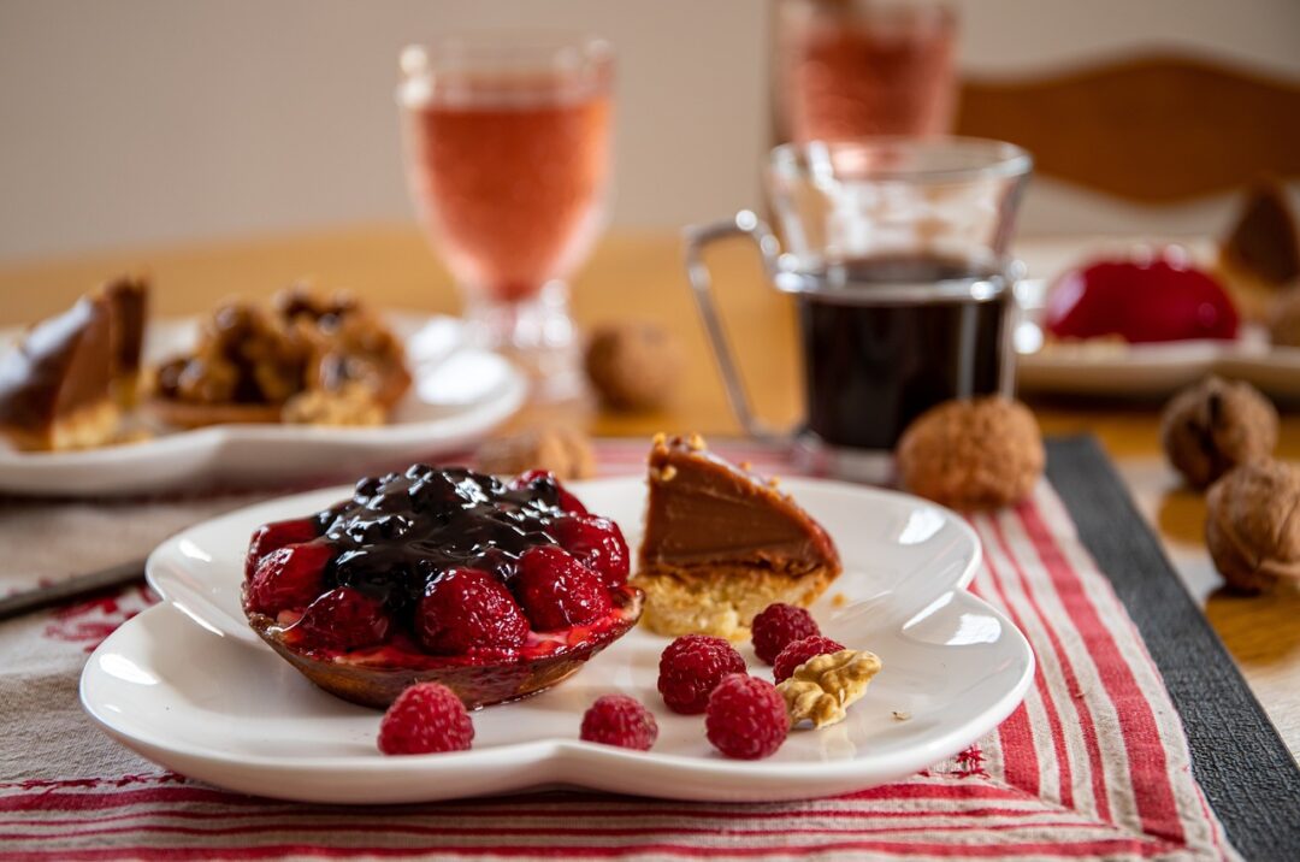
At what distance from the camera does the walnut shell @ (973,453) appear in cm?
62.9 cm.
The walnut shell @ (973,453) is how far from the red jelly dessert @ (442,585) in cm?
19.7 cm.
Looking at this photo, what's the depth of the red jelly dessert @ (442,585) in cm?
48.3 cm.
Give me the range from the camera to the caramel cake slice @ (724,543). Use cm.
55.1 cm.
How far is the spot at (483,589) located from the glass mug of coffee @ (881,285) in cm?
21.7 cm.
